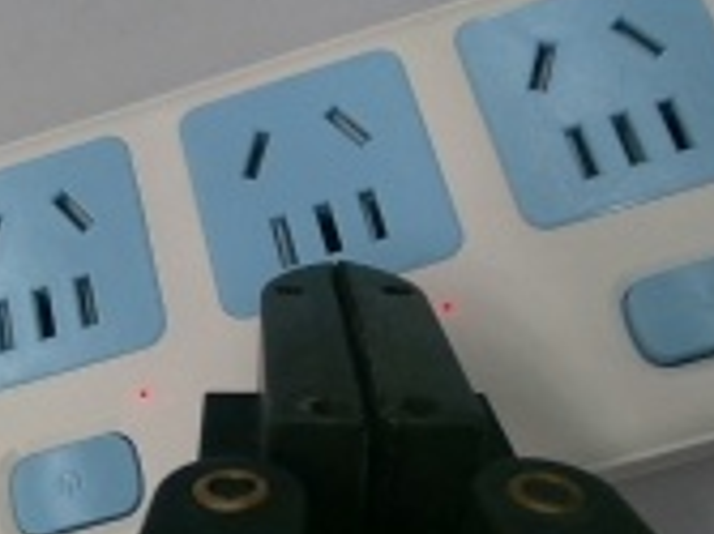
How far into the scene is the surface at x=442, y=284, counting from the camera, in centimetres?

12.6 centimetres

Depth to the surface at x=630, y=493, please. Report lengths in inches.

5.6 inches

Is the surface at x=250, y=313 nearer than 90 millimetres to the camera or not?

No

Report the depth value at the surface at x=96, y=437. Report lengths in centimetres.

12.2 centimetres

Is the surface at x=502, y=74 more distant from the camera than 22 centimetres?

No

